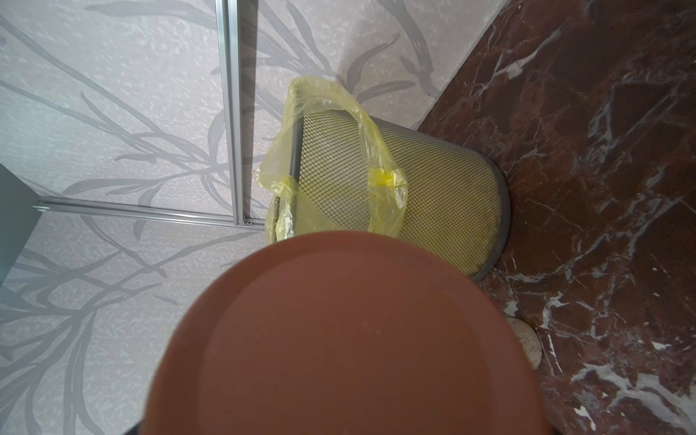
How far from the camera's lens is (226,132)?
52.0 centimetres

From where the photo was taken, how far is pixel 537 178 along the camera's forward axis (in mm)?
288

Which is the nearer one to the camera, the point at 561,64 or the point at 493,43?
the point at 561,64

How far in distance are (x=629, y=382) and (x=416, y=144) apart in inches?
10.73

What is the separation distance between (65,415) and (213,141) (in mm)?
685

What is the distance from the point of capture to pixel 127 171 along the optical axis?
65.6 centimetres

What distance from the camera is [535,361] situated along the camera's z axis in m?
0.26

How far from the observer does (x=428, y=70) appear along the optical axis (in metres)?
0.47

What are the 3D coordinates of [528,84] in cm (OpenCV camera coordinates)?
(23.9, -15.9, 30.9)

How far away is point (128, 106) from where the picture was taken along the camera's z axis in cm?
50.2

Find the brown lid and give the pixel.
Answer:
[339,339]

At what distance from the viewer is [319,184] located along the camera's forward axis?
0.712 ft

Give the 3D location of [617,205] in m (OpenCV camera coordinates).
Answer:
(0.251, -0.011, 0.221)

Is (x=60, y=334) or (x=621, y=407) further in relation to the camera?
(x=60, y=334)

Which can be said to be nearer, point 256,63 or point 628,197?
point 628,197

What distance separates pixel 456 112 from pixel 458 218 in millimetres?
230

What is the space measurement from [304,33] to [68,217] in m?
0.88

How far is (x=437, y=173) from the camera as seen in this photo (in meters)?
0.28
